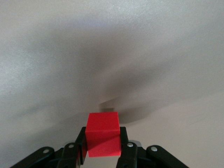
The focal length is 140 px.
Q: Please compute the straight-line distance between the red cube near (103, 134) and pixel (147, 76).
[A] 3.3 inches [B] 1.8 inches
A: [A]
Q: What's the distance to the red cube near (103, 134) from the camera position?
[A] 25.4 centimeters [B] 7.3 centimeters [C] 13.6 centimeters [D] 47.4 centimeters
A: [C]
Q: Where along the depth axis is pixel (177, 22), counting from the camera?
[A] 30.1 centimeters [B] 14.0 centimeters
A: [B]
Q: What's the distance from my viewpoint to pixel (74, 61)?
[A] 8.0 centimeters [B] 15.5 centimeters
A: [B]
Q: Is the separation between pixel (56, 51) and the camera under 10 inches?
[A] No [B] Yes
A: [B]
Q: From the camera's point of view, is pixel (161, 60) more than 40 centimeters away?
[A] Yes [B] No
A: [B]
